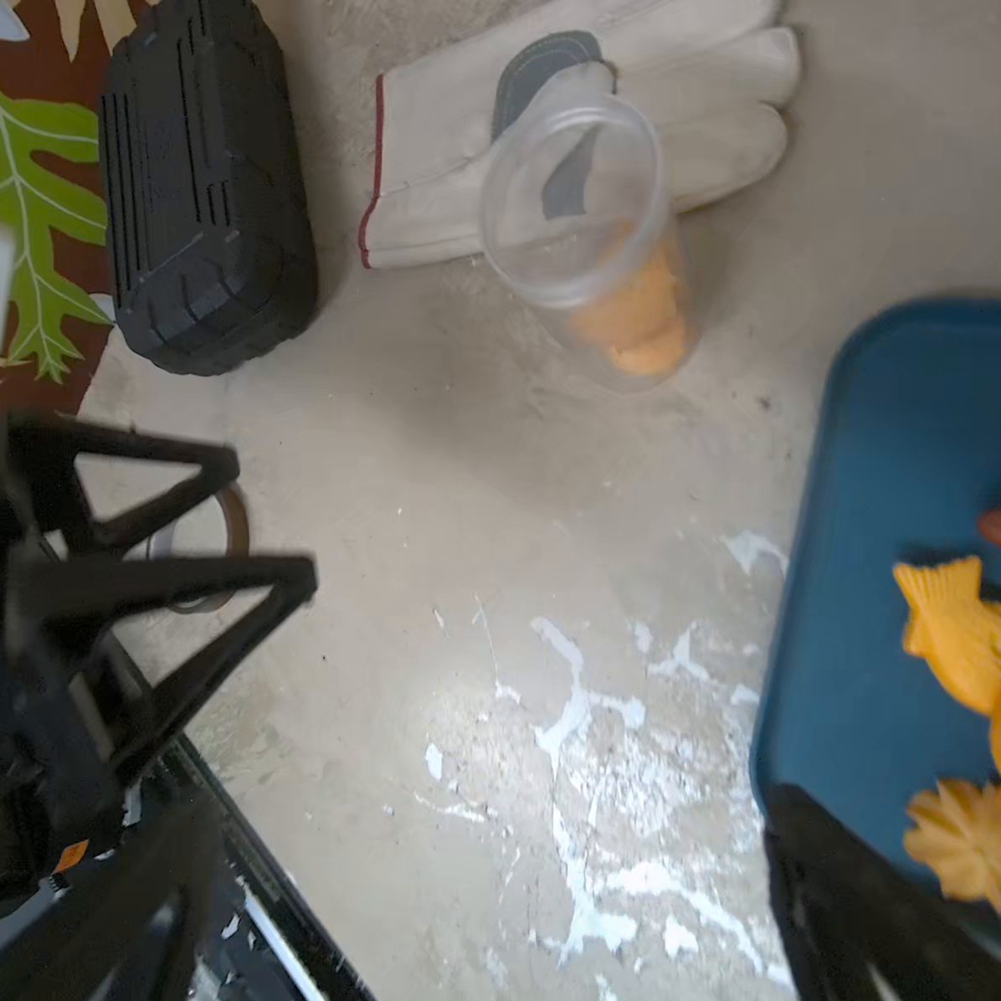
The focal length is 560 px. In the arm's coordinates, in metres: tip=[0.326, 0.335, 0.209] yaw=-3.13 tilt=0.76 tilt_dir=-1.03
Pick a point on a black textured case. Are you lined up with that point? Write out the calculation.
Black textured case: at (213, 256)
Where the gripper would land if lowered straight down: (665, 683)
Offset right in the image: about -0.247 m
Offset up in the image: about 0.231 m
Image right, in the arm's axes = (cos(yaw), sin(yaw)) = (cos(-3.13), sin(-3.13)) = (-1.000, -0.012)
Image up, in the arm's axes = (-sin(yaw), cos(yaw)) = (0.012, -1.000)
Move = offset right * image right + offset up * image up = -0.247 * (-1.000, -0.012) + 0.231 * (0.012, -1.000) = (0.250, -0.228) m
Goal = tip + move = (0.326, 0.335) + (0.250, -0.228) = (0.576, 0.107) m
Distance to move = sqrt(0.250^2 + (-0.228)^2) = 0.338 m
Lined up (within 0.02 m)? 0.338 >= 0.02, so no
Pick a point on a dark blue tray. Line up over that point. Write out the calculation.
Dark blue tray: at (972, 388)
Where the gripper would land if lowered straight down: (665, 683)
Offset right in the image: about 0.125 m
Offset up in the image: about 0.116 m
Image right, in the arm's axes = (cos(yaw), sin(yaw)) = (cos(-3.13), sin(-3.13)) = (-1.000, -0.012)
Image up, in the arm's axes = (-sin(yaw), cos(yaw)) = (0.012, -1.000)
Move = offset right * image right + offset up * image up = 0.125 * (-1.000, -0.012) + 0.116 * (0.012, -1.000) = (-0.124, -0.118) m
Goal = tip + move = (0.326, 0.335) + (-0.124, -0.118) = (0.202, 0.217) m
Distance to move = sqrt((-0.124)^2 + (-0.118)^2) = 0.171 m
Lined up before the move (within 0.02 m)? 0.171 >= 0.02, so no
